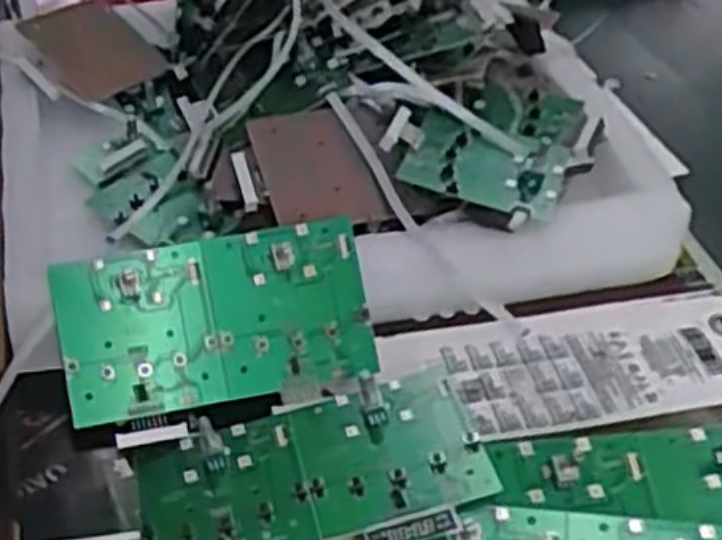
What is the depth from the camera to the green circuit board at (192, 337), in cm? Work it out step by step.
Edge pixels: (58, 348), (364, 293)
True size across the view ≈ 15.2 cm
Apparent size = √((364 − 58)² + (348 − 293)²) = 311 px
Focal length ≈ 1000 px
Distance = focal length × true size ÷ apparent size = 1000 × 15.2 ÷ 311 = 48.9 cm
